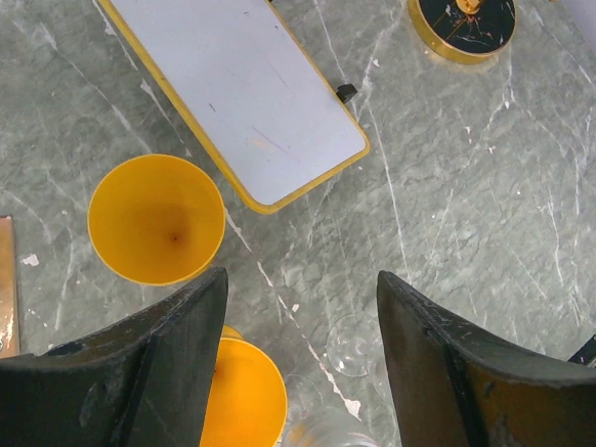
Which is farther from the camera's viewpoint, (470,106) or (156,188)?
(470,106)

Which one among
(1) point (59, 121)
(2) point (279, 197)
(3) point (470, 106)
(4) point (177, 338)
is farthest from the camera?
(3) point (470, 106)

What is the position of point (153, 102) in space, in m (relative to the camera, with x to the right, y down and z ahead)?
(-0.154, -0.128, 0.428)

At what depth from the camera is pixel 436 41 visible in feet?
1.68

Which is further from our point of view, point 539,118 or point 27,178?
point 539,118

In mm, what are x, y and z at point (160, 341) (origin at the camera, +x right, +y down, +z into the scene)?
(-29, 25, 85)

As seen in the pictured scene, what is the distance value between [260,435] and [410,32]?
0.50 m

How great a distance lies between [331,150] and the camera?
39.1 centimetres

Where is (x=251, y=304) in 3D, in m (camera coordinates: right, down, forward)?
(-0.048, 0.084, 0.418)

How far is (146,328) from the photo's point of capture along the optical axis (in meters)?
0.09

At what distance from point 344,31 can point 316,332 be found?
364 millimetres

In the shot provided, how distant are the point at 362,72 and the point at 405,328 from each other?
17.33 inches

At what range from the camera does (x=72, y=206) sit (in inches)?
15.51

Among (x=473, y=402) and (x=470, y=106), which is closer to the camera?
(x=473, y=402)

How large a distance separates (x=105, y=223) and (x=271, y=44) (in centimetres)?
26.0

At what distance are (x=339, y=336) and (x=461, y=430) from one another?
0.37 m

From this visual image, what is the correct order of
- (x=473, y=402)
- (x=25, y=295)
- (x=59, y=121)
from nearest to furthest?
1. (x=473, y=402)
2. (x=25, y=295)
3. (x=59, y=121)

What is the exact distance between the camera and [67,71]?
1.355ft

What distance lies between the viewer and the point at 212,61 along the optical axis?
13.31 inches

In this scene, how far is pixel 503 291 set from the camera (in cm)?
49.0

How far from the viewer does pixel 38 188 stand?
38.9cm

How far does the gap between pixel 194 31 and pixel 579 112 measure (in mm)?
543

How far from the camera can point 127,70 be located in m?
0.43
